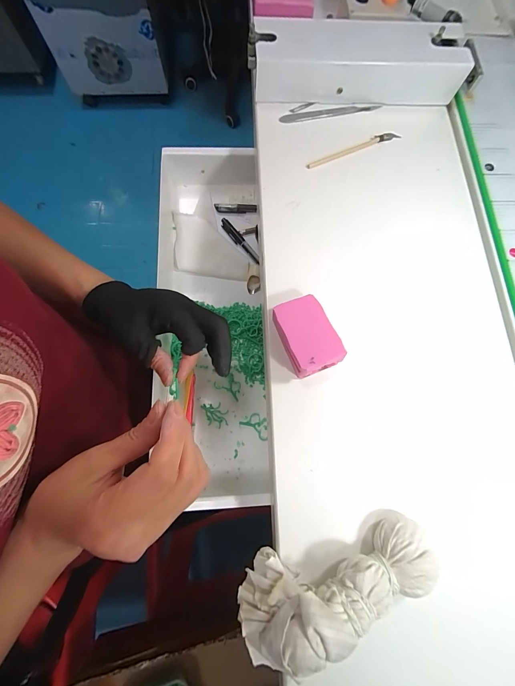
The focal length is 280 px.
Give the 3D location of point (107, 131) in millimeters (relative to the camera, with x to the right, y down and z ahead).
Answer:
(-715, -1006, 1319)

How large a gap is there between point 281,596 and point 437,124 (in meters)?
0.53

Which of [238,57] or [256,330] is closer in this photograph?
[256,330]

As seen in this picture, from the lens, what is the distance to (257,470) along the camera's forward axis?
1.107 ft

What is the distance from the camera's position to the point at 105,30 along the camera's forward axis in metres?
1.03

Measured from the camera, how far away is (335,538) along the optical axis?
0.24m

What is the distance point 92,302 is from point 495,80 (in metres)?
0.57

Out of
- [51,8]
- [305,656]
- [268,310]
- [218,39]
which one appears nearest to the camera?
[305,656]

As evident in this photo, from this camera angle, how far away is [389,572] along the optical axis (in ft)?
0.69

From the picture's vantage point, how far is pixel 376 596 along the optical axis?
0.20 m

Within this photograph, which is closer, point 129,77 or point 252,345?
point 252,345

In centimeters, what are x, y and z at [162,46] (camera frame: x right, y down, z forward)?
(-43.7, -136.9, 128.1)

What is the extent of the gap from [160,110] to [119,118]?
0.20 meters

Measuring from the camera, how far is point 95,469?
0.17 meters

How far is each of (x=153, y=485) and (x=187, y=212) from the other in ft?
1.27

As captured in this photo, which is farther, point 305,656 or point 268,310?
point 268,310

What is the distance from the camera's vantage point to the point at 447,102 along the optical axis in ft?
1.20

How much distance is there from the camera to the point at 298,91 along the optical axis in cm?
34.8

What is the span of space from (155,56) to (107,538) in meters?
1.60

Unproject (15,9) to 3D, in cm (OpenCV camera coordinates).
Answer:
(-90.7, -124.9, 104.0)

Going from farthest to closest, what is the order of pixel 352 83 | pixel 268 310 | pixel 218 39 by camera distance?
pixel 218 39 → pixel 352 83 → pixel 268 310

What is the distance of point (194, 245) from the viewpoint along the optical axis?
0.42 m

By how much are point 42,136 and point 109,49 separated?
1.706 ft
